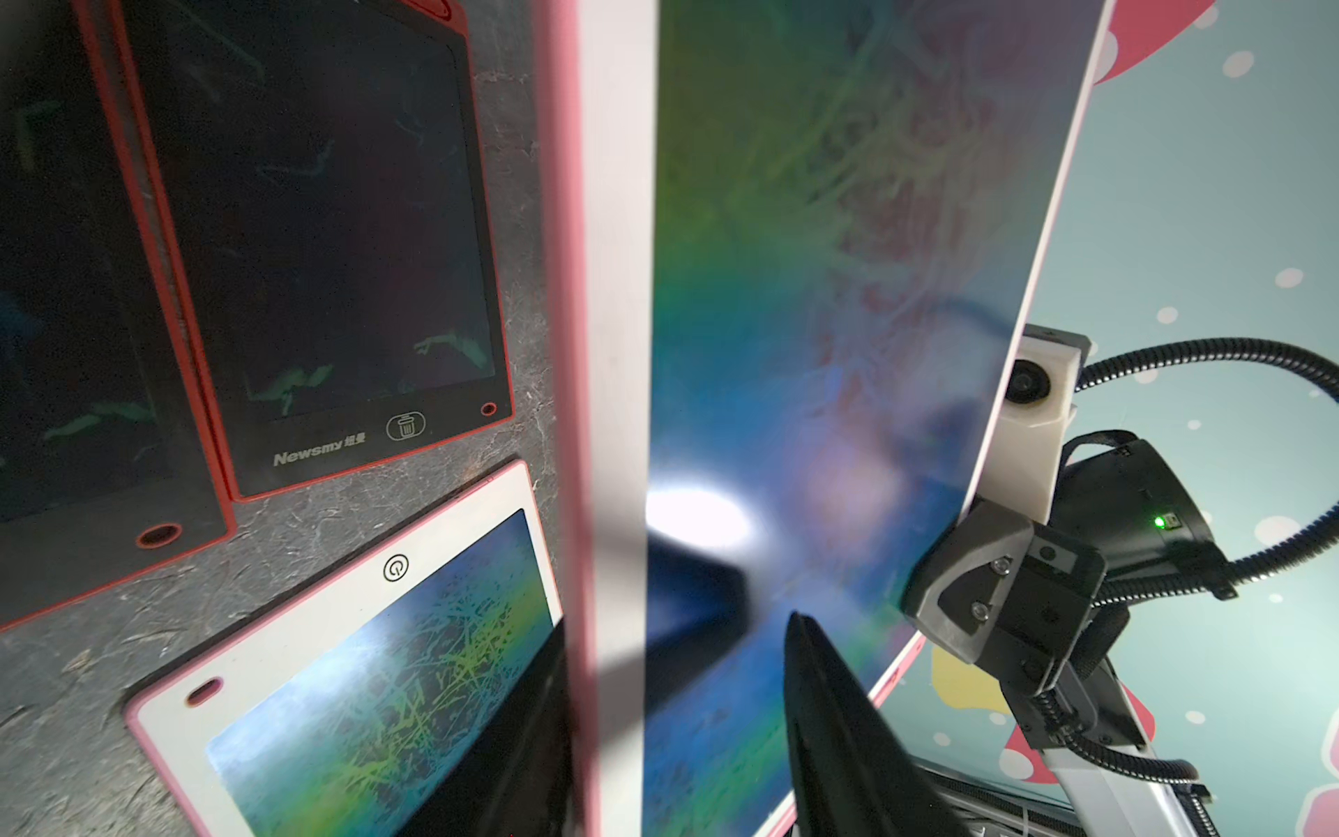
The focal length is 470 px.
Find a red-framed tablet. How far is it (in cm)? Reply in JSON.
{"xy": [304, 106], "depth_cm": 20.2}
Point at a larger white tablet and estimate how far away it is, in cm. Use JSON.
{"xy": [314, 725], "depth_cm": 21.4}
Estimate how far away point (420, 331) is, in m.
0.253
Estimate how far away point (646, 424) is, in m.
0.060
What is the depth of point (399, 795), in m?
0.252
